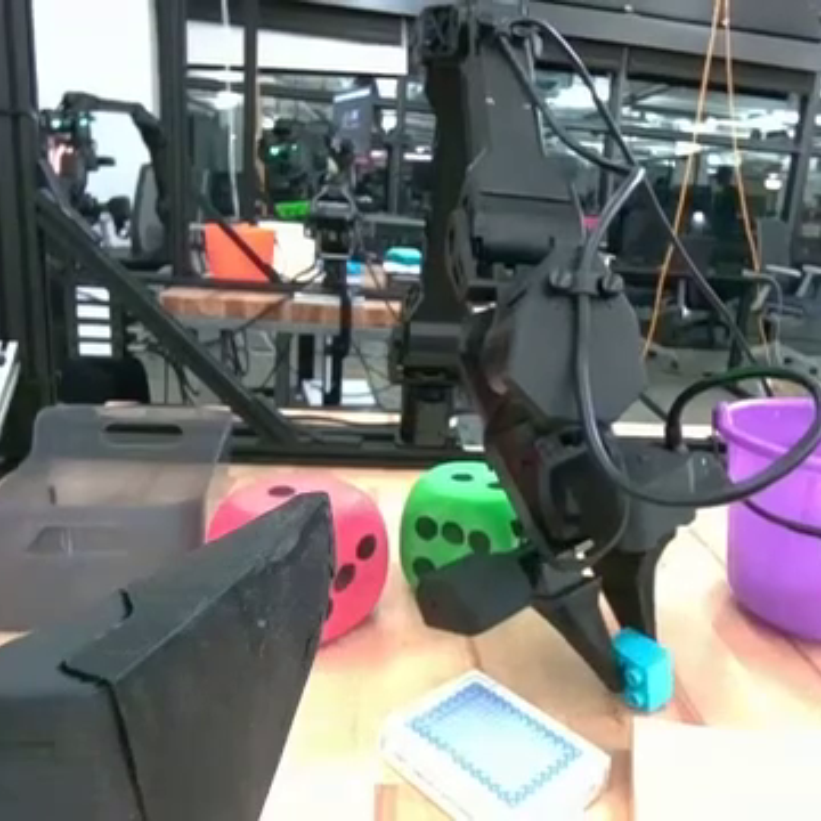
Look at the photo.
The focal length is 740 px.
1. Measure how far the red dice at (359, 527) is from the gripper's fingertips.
~35.5 cm
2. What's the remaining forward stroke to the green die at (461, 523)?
~31.6 cm
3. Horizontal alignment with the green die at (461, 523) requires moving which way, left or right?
left
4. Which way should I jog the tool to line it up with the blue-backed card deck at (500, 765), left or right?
left
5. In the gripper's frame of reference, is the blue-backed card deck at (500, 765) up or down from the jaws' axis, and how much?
21.5 cm down
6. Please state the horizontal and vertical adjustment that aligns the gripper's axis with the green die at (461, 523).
4.9 cm left, 17.9 cm down
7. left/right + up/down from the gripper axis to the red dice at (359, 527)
10.8 cm left, 16.9 cm down
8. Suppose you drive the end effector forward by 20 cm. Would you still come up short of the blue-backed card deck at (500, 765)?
no
